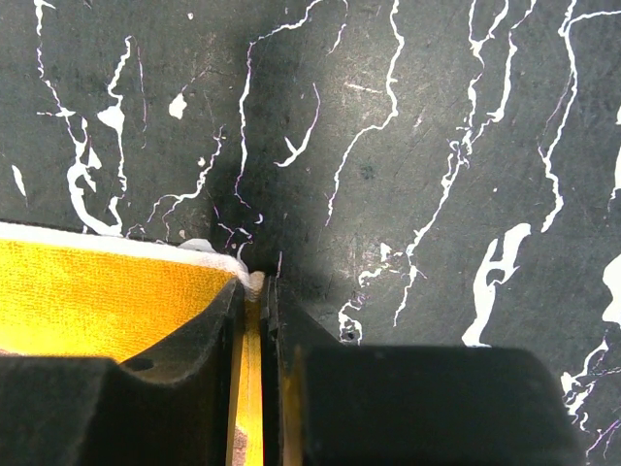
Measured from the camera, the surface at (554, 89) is 0.14 metres away.
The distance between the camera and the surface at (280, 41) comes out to 0.12 metres.
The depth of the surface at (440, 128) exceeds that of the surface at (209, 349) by 0.06 metres.
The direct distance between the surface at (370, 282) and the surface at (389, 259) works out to 0.01 metres.
